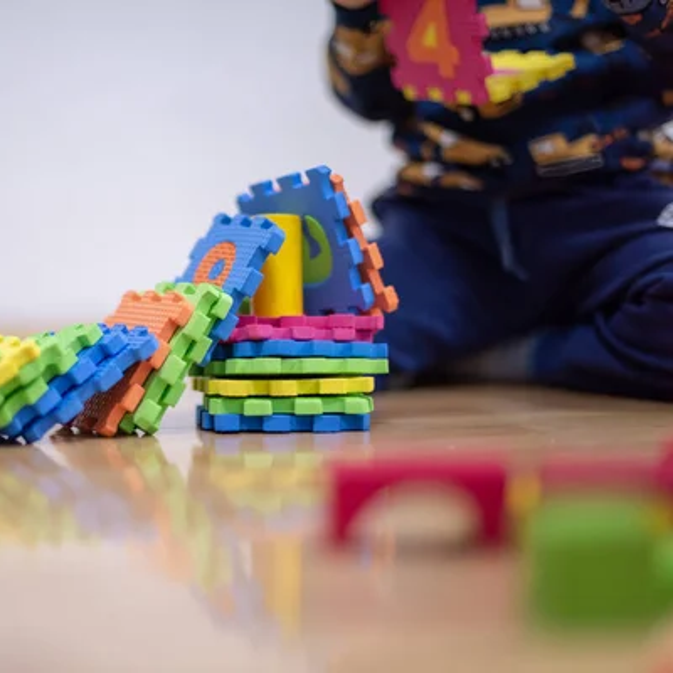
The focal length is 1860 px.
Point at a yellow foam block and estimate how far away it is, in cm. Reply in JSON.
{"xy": [283, 386], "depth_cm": 144.0}
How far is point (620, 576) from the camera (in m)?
0.90
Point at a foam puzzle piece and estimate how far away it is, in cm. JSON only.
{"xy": [295, 367], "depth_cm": 144.1}
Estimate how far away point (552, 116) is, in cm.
174.8
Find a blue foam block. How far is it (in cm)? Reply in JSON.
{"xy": [283, 423], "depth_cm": 144.7}
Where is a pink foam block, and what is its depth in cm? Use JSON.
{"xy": [419, 471], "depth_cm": 102.1}
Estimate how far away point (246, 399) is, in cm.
145.3
